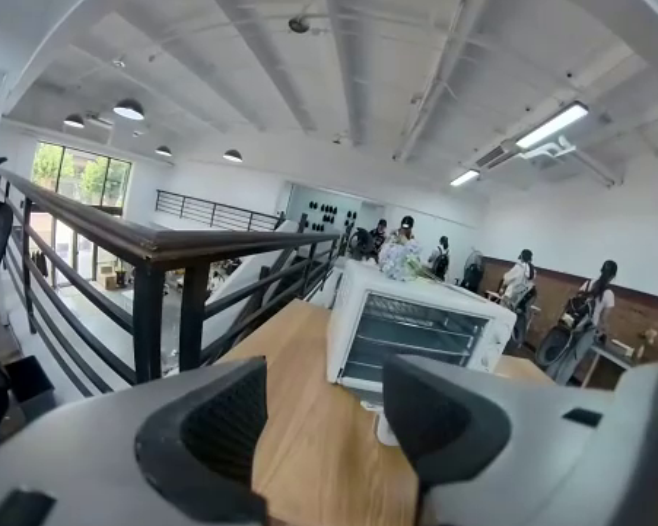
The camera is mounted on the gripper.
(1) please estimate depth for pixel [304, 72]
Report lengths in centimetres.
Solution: Looks like 319.1 cm.
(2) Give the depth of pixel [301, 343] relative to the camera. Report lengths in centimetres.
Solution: 65.8 cm or so.
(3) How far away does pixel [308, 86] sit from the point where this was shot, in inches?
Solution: I'd estimate 143.4 in.
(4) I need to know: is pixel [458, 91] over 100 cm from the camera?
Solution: Yes.
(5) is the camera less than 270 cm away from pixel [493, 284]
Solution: No.
